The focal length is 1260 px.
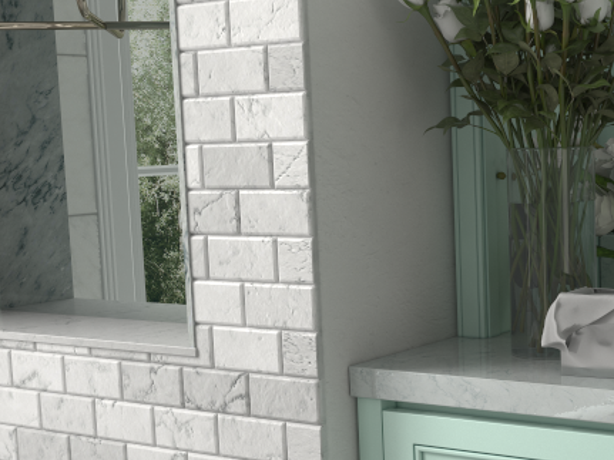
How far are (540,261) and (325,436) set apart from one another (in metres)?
0.40

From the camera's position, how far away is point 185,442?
195 cm

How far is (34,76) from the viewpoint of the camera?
2.37 metres

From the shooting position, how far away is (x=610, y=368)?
5.38 feet

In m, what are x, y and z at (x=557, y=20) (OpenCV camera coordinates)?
(0.36, -0.30, 1.80)

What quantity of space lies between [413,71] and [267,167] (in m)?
0.31

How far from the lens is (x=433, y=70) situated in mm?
1997

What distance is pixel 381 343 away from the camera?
190cm

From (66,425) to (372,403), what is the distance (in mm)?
580

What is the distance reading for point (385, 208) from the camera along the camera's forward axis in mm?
1900

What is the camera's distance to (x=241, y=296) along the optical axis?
6.09ft

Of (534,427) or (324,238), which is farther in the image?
(324,238)

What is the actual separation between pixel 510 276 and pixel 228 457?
50cm

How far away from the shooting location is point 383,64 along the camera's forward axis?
1894 millimetres

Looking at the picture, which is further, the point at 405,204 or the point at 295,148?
the point at 405,204

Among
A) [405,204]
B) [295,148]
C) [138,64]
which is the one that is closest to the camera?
[295,148]

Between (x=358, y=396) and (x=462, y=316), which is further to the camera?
(x=462, y=316)

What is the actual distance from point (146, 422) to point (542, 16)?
88cm

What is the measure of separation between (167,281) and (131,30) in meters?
0.43

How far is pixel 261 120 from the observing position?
1803mm

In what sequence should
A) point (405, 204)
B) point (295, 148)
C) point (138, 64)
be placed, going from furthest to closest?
point (138, 64), point (405, 204), point (295, 148)

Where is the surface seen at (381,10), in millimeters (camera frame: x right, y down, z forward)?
(111, -324, 1887)

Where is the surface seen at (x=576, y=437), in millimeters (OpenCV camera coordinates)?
(350, 271, 1610)
